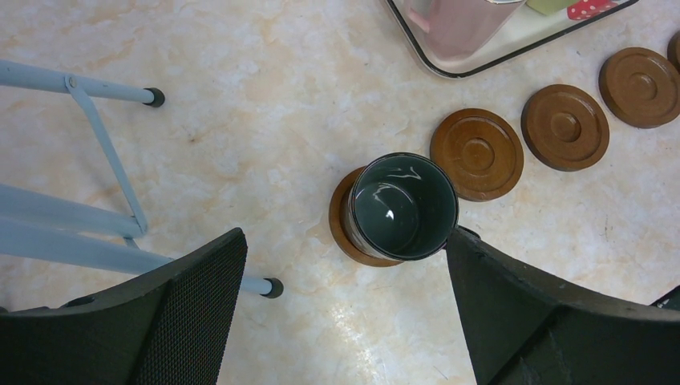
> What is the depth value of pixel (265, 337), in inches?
13.3 in
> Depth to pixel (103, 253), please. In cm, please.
16.1 cm
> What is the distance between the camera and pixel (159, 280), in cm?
8.9 cm
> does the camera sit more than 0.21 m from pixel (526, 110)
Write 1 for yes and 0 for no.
1
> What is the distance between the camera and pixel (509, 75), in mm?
432 mm
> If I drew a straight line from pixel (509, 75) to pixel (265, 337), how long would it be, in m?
0.415 m
